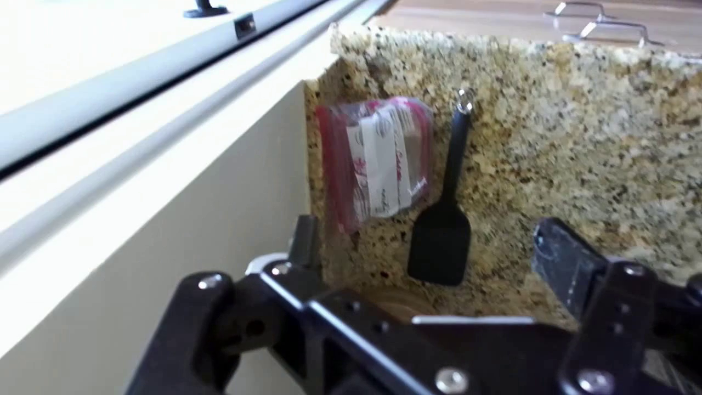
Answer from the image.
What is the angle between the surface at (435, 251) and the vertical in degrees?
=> 86°.
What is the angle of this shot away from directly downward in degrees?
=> 36°.
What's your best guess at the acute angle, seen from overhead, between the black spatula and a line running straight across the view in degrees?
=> 90°.
